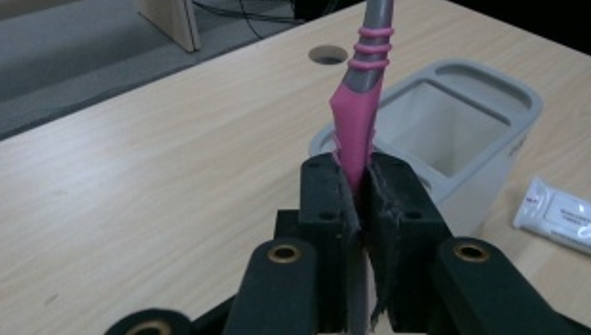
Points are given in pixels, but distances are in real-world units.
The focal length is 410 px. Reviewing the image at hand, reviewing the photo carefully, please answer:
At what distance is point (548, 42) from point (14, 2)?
1494mm

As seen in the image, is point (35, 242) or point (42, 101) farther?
point (42, 101)

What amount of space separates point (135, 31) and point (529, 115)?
2012mm

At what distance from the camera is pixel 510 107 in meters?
0.260

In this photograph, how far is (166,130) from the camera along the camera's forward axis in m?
0.415

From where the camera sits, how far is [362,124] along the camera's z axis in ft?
0.325

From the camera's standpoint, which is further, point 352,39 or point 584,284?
point 352,39

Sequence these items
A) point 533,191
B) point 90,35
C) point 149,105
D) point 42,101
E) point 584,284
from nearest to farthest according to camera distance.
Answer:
point 584,284 < point 533,191 < point 149,105 < point 42,101 < point 90,35

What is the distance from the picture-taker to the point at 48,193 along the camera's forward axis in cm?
35.9

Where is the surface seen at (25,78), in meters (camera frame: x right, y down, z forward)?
(-1.066, -0.351, 1.681)

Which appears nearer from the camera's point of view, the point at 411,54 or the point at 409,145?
the point at 409,145

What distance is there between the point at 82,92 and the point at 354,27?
1.371m

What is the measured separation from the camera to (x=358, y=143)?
10.1cm

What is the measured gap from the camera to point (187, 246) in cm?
31.6

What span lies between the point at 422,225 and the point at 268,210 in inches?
10.57

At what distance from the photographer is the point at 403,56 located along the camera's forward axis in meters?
0.506

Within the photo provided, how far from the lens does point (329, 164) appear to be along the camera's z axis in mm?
104

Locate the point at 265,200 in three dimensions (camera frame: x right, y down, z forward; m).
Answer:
(-0.025, 0.027, 0.346)

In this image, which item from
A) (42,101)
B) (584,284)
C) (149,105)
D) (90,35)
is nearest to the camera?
(584,284)

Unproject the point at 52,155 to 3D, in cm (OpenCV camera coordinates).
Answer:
(-22.4, -1.2, 39.3)

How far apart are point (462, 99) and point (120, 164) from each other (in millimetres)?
295

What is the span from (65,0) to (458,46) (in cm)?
137.9

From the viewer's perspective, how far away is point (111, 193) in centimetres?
35.7
